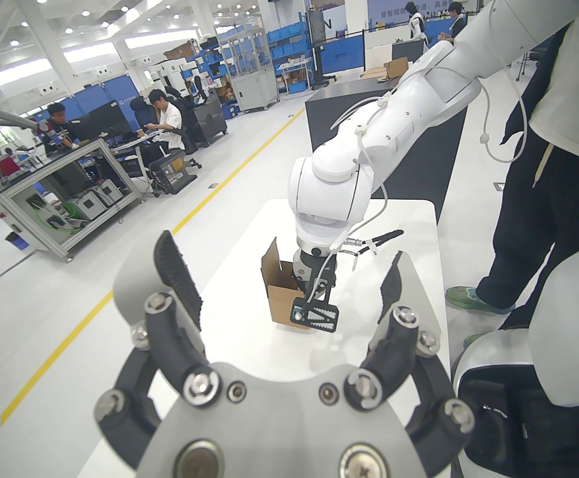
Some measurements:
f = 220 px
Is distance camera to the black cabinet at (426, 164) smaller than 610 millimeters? No.
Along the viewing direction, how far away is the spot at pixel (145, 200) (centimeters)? Roughly 298.5 centimeters.
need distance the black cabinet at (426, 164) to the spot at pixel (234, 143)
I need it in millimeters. Roughly 3542 millimeters.
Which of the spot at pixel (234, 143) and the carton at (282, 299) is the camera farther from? The spot at pixel (234, 143).
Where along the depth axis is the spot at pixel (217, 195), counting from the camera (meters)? Roughly 2.560 meters.
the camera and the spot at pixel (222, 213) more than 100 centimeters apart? Yes.
